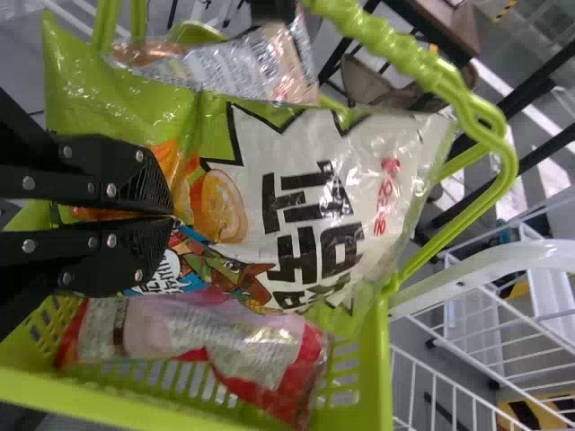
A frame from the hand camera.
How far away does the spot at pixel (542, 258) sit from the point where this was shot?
approx. 21.5 centimetres
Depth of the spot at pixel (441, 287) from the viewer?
approx. 25.8 centimetres
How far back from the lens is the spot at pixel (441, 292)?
approx. 26.1 centimetres
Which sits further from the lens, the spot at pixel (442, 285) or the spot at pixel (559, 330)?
the spot at pixel (559, 330)
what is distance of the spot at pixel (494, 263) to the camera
approx. 22.8 centimetres
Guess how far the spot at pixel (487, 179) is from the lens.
approx. 283.8 centimetres
